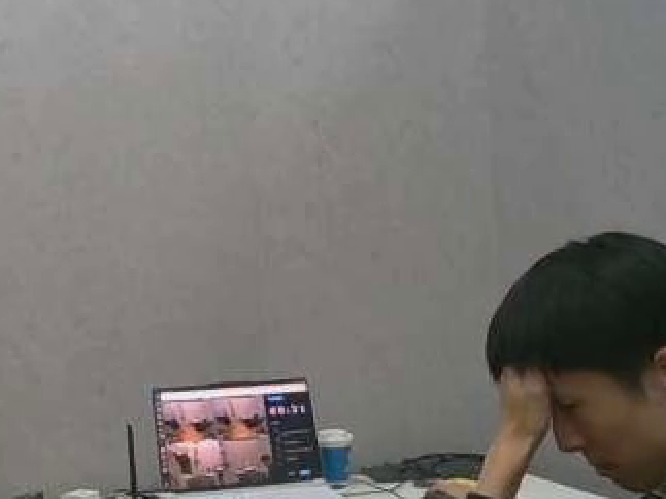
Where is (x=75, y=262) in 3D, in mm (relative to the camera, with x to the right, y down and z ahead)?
(-600, 29, 1823)

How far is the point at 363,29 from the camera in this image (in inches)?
83.53

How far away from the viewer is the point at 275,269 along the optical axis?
6.496 ft

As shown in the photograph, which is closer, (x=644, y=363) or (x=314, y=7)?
(x=644, y=363)

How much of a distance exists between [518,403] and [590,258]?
16.2cm

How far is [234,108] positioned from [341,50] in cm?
31.7

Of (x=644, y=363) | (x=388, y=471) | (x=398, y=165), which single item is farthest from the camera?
(x=398, y=165)

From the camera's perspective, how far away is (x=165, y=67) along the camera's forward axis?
76.55 inches

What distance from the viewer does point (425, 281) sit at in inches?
82.91

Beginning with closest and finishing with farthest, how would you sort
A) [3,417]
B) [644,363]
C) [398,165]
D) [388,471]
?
[644,363]
[3,417]
[388,471]
[398,165]

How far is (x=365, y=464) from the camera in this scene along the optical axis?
1995 mm

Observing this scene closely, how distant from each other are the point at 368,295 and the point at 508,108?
57.7cm

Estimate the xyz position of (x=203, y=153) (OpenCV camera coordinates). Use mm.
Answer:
(-316, -231, 1951)

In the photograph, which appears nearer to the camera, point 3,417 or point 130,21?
point 3,417

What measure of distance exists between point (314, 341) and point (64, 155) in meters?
0.75

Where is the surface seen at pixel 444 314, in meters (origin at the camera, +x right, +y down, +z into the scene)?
(0.274, 0.168, 2.112)

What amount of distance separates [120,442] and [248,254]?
1.783ft

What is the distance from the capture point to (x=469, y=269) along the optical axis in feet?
7.05

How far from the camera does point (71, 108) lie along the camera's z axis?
1.86m

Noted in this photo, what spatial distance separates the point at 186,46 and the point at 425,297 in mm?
858

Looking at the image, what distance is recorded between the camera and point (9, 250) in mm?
1776

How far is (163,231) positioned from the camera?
74.79 inches
